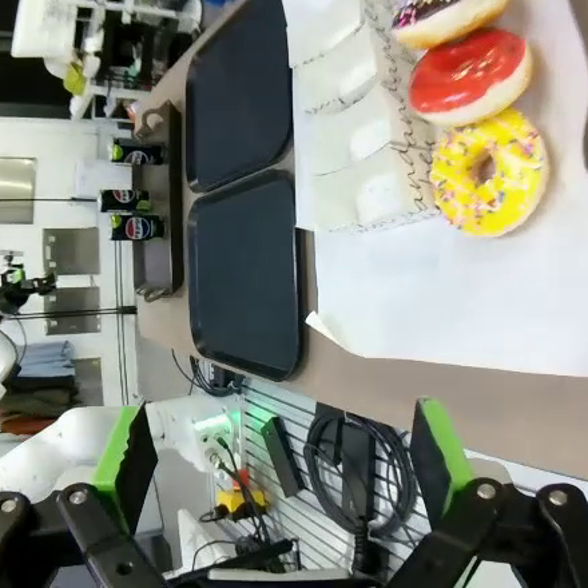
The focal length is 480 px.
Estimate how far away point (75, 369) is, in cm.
380.7
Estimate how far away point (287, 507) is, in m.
0.886
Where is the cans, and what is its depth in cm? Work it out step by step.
Position in the image: (132, 197)
Edge pixels: (100, 200), (149, 200)
Span in the image = 149 - 100 = 49 px
True span: about 10.8 cm
Depth = focal length * true span / span in the image = 480 * 10.8 / 49 = 105.8 cm
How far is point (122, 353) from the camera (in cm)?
400.9
